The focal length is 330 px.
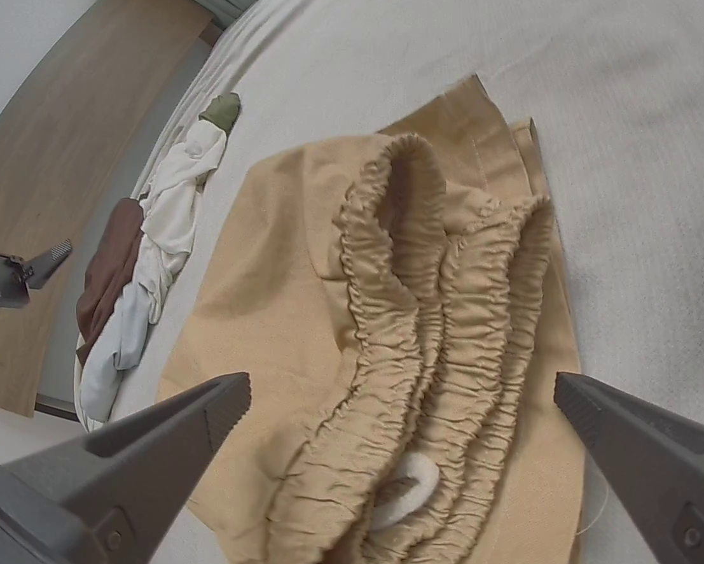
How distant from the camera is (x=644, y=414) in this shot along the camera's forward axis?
0.180 ft

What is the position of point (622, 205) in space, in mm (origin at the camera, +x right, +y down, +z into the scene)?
(103, -25, 99)

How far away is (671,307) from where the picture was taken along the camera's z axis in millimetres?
81

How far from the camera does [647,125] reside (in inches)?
3.66

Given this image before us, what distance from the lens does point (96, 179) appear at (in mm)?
827

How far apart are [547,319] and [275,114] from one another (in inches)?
14.34

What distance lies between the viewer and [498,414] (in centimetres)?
10.5

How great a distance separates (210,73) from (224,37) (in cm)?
34.5

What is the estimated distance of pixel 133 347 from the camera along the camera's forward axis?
0.420 meters

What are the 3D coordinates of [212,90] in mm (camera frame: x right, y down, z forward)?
(-357, -445, 694)

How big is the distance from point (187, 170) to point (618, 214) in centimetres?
48.4

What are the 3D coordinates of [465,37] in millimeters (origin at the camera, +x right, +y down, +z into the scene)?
(77, -169, 181)

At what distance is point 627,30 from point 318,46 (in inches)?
13.81

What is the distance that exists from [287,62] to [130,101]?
83.6 centimetres

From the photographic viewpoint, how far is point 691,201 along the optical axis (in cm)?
7.9

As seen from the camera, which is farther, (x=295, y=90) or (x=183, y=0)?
(x=183, y=0)

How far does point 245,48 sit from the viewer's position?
64.3 centimetres

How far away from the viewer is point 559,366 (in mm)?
103

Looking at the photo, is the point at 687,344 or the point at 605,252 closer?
the point at 687,344

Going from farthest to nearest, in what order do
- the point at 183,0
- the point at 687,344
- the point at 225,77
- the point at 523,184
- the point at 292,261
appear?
the point at 183,0
the point at 225,77
the point at 292,261
the point at 523,184
the point at 687,344

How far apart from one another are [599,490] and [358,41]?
382 millimetres

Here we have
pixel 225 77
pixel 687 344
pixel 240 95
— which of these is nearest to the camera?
pixel 687 344

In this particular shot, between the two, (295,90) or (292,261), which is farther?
(295,90)
